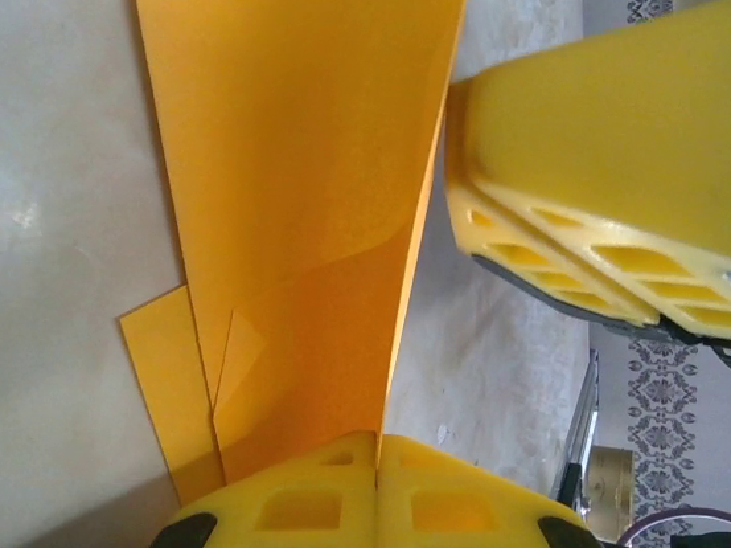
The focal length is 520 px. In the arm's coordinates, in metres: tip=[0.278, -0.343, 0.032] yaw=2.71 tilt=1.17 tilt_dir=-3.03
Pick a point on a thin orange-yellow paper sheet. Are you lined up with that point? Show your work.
Thin orange-yellow paper sheet: at (299, 64)
Going straight down, the gripper lands at: (295, 446)
Offset right in the picture ≈ -0.024 m
Offset up in the picture ≈ 0.064 m
Picture right, in the arm's axes = (cos(yaw), sin(yaw)) = (cos(2.71), sin(2.71)) = (-0.908, 0.418)
Picture up, in the arm's axes = (-sin(yaw), cos(yaw)) = (-0.418, -0.908)
Move = offset right × picture right + offset up × picture up = -0.024 × (-0.908, 0.418) + 0.064 × (-0.418, -0.908) = (-0.005, -0.068) m
Target = tip + move = (0.278, -0.343) + (-0.005, -0.068) = (0.273, -0.411) m
Distance to move = √((-0.005)² + (-0.068)²) = 0.068 m
Lined up (within 0.02 m)? 0.068 ≥ 0.02, so no
